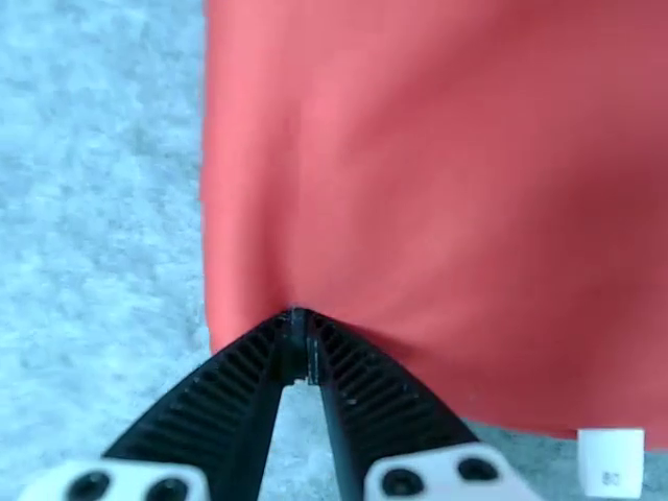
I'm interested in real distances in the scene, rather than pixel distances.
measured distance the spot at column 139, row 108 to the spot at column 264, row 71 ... 0.029 meters
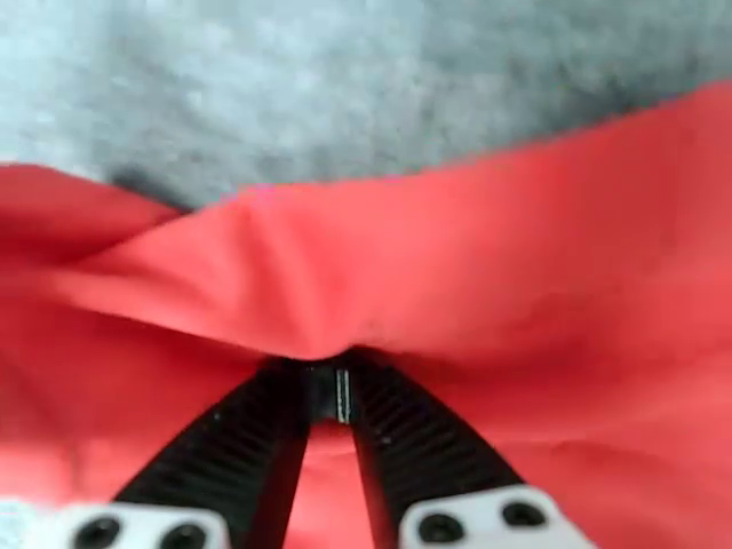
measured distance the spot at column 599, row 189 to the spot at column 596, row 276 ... 0.020 meters
